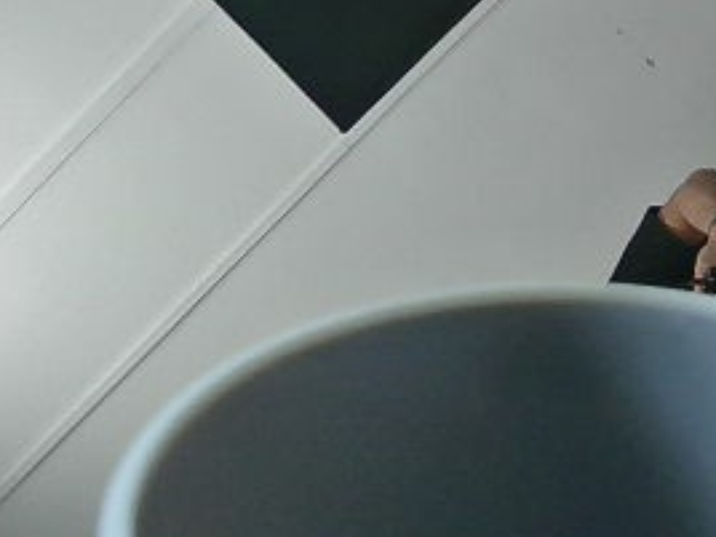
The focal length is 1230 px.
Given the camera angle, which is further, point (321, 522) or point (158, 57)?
point (158, 57)

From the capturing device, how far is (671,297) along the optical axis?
14.7cm

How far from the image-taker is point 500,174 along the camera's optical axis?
2784 mm

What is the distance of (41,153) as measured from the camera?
274.2 cm

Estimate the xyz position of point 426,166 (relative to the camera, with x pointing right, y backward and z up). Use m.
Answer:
(0.153, -2.775, 0.229)

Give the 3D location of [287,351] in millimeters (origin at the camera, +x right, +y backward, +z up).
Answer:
(-8, -138, -9)

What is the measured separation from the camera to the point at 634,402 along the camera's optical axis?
15.1cm

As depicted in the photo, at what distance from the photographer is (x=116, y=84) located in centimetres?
269.3

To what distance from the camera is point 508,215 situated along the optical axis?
2817mm

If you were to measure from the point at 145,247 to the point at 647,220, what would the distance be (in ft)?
4.044

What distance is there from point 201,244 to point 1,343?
0.508 m

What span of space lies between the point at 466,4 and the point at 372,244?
2152 millimetres

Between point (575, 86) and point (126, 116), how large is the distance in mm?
991

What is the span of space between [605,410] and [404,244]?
8.812ft

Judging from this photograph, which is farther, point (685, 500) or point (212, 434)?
point (685, 500)

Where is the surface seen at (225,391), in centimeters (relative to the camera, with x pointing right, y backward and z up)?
(-1.4, -13.2, -1.3)

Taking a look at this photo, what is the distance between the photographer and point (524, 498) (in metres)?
0.155

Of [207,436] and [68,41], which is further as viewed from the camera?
[68,41]

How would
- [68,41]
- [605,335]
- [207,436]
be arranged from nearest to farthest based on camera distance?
[207,436] → [605,335] → [68,41]

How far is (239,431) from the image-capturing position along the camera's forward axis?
0.440 feet

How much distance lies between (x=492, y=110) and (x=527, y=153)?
0.129m

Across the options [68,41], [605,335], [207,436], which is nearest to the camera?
[207,436]

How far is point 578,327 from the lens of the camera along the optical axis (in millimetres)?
151
